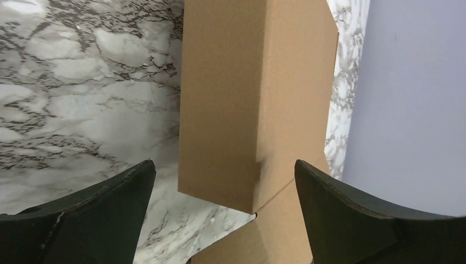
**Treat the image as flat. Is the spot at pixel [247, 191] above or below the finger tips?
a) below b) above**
a)

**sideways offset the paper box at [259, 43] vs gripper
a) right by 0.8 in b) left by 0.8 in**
a)

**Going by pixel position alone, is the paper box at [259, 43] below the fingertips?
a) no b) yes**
a)

